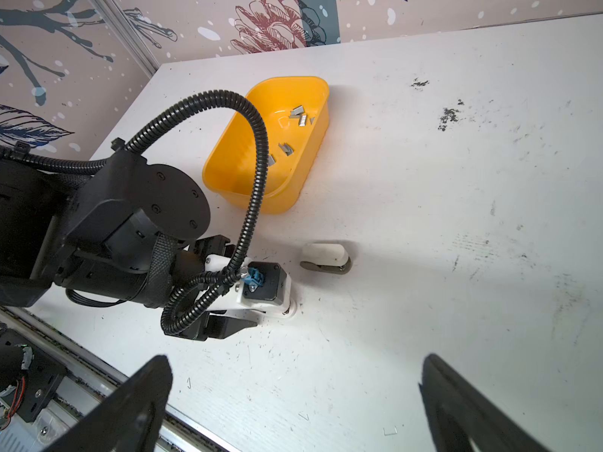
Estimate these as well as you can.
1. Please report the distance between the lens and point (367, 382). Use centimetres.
About 27.9 cm from the camera.
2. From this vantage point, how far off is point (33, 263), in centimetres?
16.5 cm or so.
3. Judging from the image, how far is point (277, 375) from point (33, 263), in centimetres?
Approximately 25.2 cm.
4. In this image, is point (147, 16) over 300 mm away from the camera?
yes
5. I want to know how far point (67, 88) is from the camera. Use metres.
Maybe 0.648 m.
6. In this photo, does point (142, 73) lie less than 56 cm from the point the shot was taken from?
no
